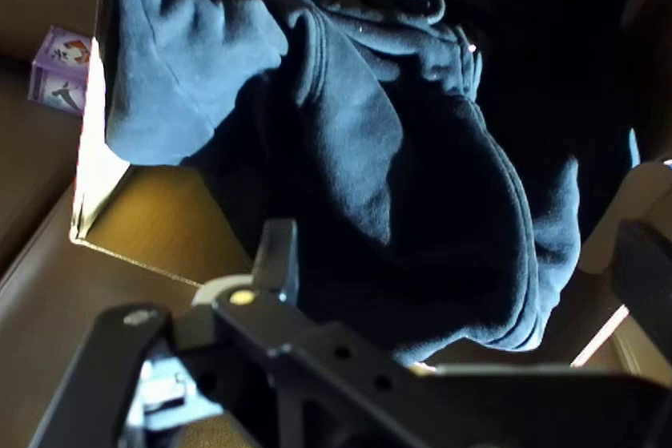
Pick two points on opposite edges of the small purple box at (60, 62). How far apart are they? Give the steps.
Actual size ≈ 8.4 cm
Edge pixels: (55, 108), (64, 29)
Size in the image = √((64 − 55)² + (108 − 29)²) = 80 px
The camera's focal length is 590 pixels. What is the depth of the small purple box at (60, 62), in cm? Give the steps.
Depth = focal length × actual size ÷ size in the image = 590 × 8.4 ÷ 80 = 62.0 cm
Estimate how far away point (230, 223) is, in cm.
48.5
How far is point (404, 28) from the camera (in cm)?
39.4
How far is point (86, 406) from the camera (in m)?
0.086
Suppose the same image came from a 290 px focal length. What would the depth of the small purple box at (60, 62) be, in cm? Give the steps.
Depth = focal length × actual size ÷ size in the image = 290 × 8.4 ÷ 80 = 30.4 cm
